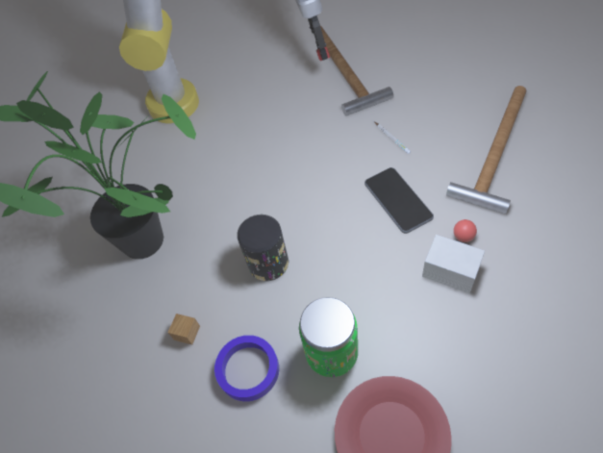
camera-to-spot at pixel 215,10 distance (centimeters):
141.1
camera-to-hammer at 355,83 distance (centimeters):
117.9
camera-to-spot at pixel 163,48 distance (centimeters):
104.3
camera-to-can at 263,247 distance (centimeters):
87.8
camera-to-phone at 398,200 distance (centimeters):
102.3
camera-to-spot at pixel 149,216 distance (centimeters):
94.2
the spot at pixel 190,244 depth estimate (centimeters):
102.7
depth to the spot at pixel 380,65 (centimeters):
123.6
